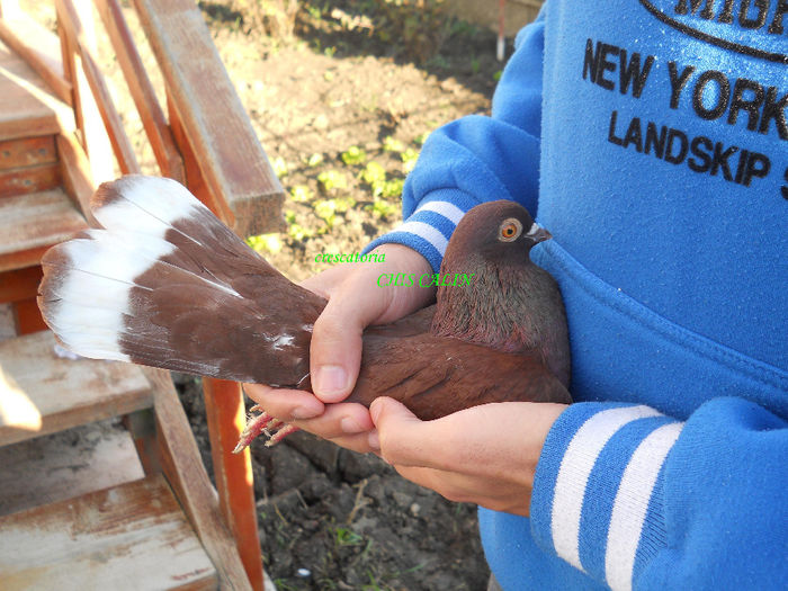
Which has more distance from the camera: the knit sleeve cuff near (605, 489) or the pigeon near (272, 319)? Reply in plain English. Answer: As for the pigeon near (272, 319) and the knit sleeve cuff near (605, 489), the farther away is the pigeon.
Could you tell me the width of the knit sleeve cuff near (605, 489), in cm? Reply in plain English. Answer: Width-wise, the knit sleeve cuff near (605, 489) comes in at 9.1 centimetres.
how long is the thing, the pigeon near (272, 319)
I need it in cm. Reply in plain English. Answer: Measured along its longest side, the pigeon near (272, 319) is about 35.2 centimetres.
